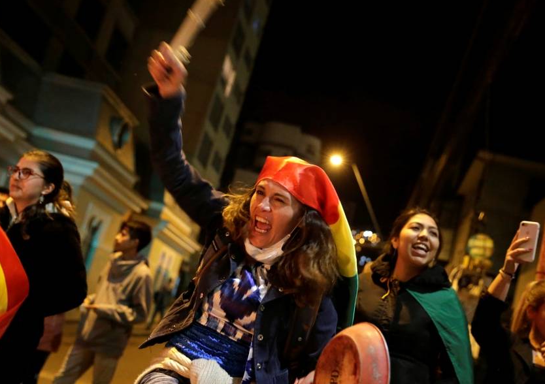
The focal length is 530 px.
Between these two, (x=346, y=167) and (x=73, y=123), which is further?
(x=73, y=123)

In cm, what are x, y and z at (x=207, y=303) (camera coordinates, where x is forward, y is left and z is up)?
(238, 30, -51)

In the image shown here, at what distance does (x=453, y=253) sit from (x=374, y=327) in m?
29.0

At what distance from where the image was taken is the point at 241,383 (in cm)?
230

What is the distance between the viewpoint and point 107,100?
548 inches

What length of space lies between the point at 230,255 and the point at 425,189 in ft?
71.9

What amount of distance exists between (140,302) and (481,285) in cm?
619

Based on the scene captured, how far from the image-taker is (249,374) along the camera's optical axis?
2299 mm

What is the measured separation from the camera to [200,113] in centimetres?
2794

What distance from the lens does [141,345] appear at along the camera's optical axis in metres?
2.57

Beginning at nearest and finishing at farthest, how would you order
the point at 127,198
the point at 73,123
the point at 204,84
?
the point at 73,123
the point at 127,198
the point at 204,84

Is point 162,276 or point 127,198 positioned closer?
point 127,198

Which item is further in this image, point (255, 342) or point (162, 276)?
point (162, 276)

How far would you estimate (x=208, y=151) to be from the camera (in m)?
32.3

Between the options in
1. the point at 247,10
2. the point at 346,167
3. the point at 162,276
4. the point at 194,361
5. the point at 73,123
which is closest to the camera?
the point at 194,361

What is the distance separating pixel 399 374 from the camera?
10.4 feet

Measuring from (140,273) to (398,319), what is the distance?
295 centimetres

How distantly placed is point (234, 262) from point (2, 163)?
1173 centimetres

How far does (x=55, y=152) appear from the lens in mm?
13084

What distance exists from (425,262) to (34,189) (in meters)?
2.59

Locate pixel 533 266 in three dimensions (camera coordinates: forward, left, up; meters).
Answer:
(15.68, -7.63, -2.17)

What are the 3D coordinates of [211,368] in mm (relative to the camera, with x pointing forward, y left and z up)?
(2178, 254, -736)

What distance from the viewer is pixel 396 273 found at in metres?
3.66
